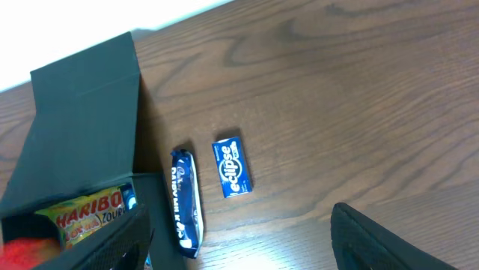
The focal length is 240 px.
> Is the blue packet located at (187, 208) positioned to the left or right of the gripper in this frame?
Left.
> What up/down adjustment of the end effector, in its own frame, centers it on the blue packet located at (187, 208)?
Down 161 mm.
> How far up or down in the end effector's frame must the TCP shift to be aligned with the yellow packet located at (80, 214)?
Down 183 mm.
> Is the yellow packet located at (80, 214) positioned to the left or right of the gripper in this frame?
Left.
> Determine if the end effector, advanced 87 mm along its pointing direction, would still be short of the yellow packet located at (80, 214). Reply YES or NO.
YES.
